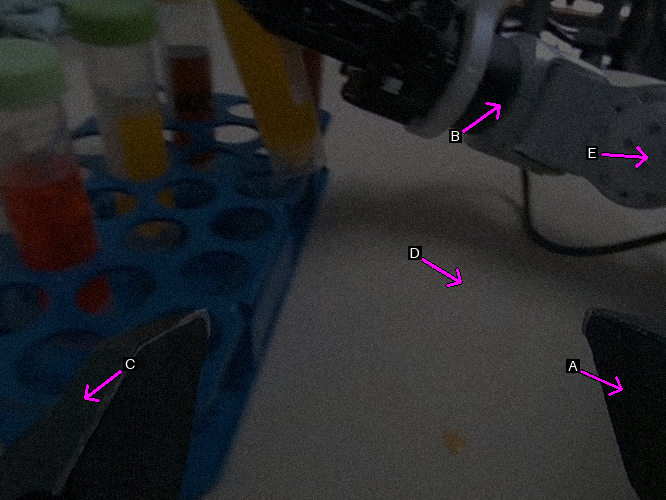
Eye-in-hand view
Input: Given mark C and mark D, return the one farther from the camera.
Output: Mark D
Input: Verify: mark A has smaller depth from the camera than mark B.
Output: Yep
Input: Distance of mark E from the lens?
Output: 258 mm
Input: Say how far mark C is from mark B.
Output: 246 mm
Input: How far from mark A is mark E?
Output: 207 mm
